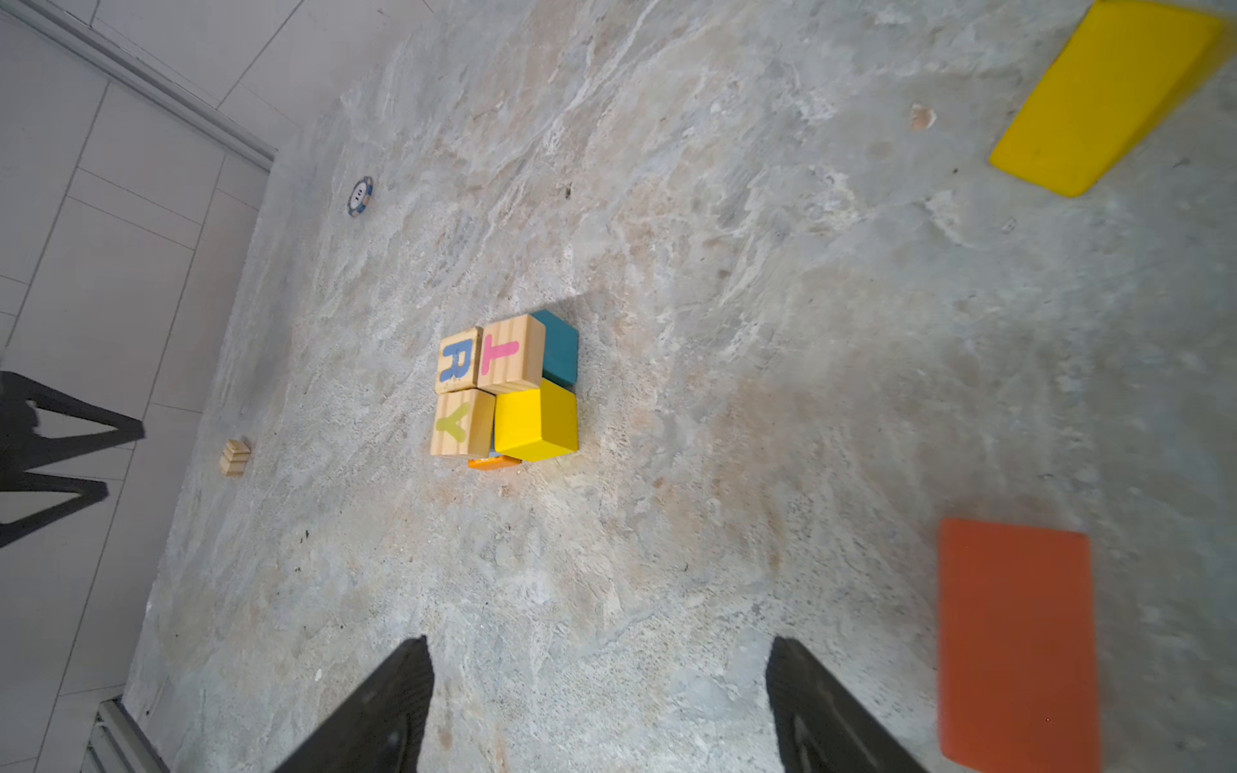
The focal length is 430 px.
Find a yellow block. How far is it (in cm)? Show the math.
Position in the image: (535, 414)
Opposite edges: (495, 422), (576, 419)
Apparent span = √((576 − 495)² + (422 − 419)²) = 81 px
True span ≈ 4.0 cm
Depth = focal length × true span ÷ apparent span = 430 × 4.0 ÷ 81 = 21.2 cm
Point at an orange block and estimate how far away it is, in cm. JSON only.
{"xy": [1020, 680], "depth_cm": 11.2}
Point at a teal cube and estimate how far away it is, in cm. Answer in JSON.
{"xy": [560, 366], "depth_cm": 22.2}
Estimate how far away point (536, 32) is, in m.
0.332
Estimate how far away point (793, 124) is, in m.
0.197
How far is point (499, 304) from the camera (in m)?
0.285
